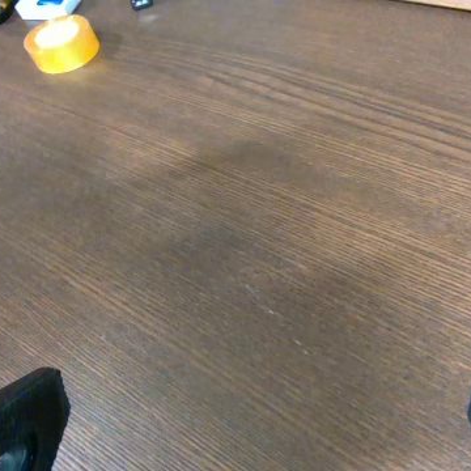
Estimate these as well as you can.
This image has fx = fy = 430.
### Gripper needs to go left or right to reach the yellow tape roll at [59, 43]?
The answer is left.

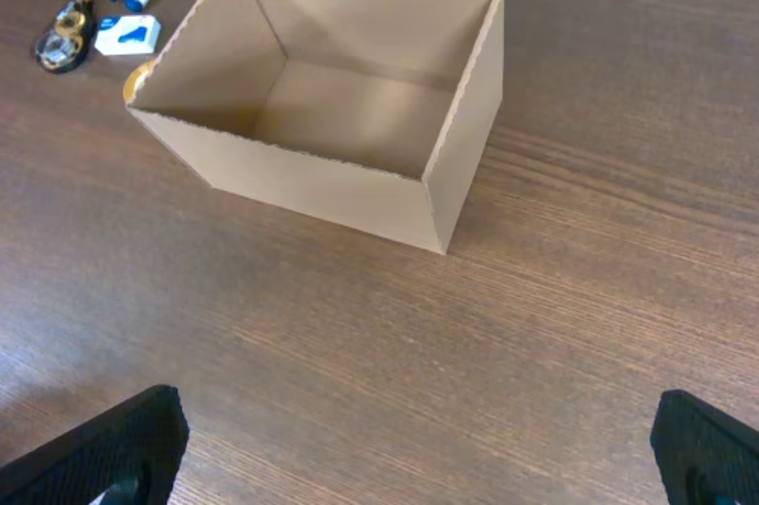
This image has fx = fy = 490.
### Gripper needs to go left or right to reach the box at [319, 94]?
The answer is left.

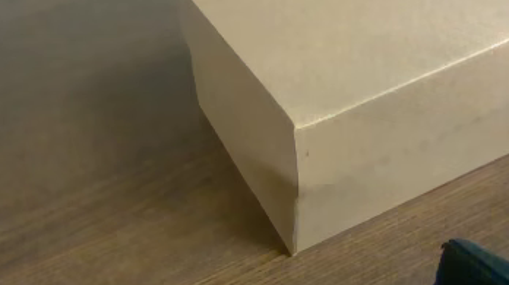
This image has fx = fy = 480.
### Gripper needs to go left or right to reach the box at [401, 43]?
The answer is right.

